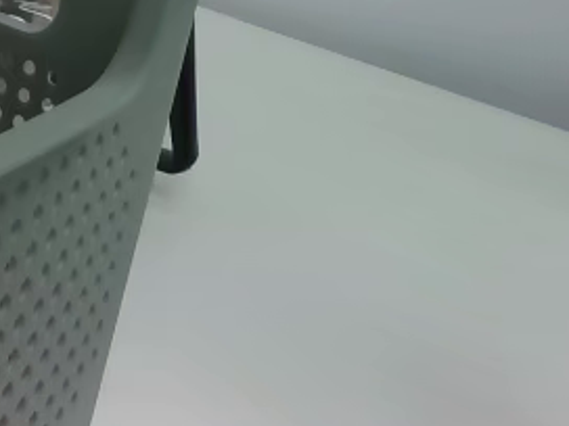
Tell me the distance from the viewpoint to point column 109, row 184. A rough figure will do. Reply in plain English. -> Roughly 14 inches from the viewpoint.
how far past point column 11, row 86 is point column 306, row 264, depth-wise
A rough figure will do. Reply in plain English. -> 7 inches behind.
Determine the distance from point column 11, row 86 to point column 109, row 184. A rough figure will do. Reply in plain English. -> Just about 4 inches.
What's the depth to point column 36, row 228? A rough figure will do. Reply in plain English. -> 12 inches or so.
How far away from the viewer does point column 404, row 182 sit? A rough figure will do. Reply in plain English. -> Roughly 28 inches from the viewpoint.
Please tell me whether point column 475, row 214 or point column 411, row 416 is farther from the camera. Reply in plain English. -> Point column 475, row 214, it's more distant.
